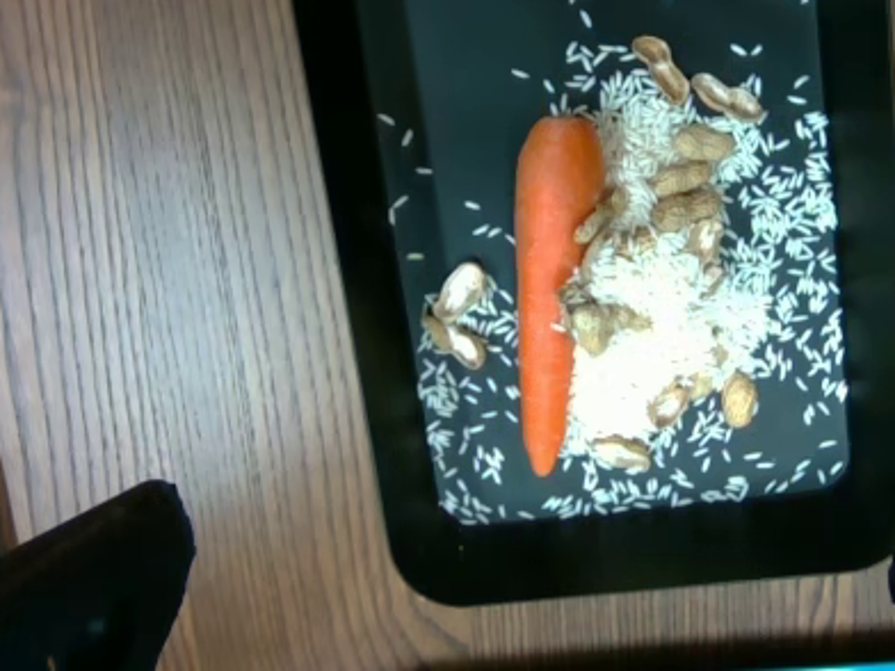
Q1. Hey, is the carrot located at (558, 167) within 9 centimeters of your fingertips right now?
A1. no

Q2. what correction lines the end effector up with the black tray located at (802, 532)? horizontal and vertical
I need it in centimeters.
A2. 10.4 centimeters right, then 15.5 centimeters down

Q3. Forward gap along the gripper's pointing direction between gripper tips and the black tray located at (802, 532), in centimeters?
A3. approx. 14.7 centimeters

